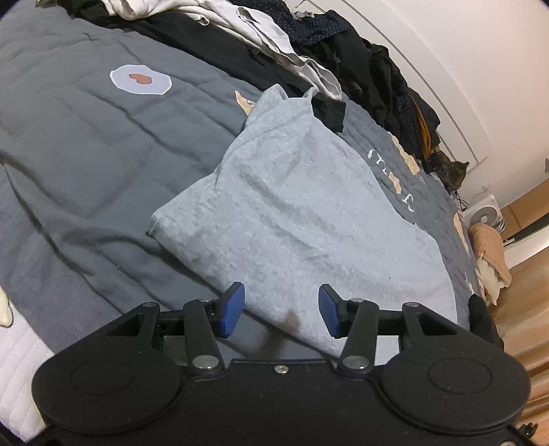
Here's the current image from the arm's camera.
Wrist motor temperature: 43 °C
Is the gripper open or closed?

The gripper is open.

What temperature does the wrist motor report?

The wrist motor reports 43 °C.

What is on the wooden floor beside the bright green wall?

The wall is white, not green.

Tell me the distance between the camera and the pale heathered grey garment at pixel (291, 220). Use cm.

~24.8 centimeters.

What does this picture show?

A black gripper with blue-tipped fingers is over a bed where a light grey garment lies on dark grey patterned bedding, with more clothes piled along the far edge.

